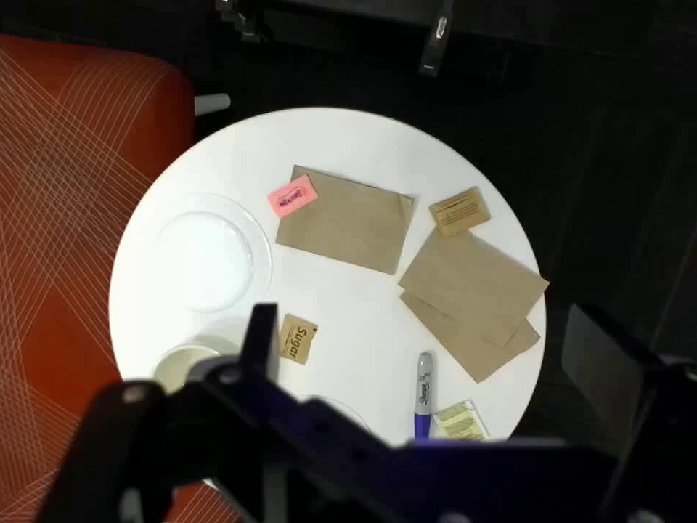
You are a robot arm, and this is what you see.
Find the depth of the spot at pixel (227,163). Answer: 0.685 m
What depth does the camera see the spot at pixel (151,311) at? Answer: 0.735 m
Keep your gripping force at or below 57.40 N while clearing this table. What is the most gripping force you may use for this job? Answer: 57.40 N
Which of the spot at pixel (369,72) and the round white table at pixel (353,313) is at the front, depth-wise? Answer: The round white table at pixel (353,313)
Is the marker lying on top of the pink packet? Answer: No
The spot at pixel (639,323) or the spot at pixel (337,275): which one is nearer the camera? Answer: The spot at pixel (337,275)
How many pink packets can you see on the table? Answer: One
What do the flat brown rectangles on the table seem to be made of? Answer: Paper
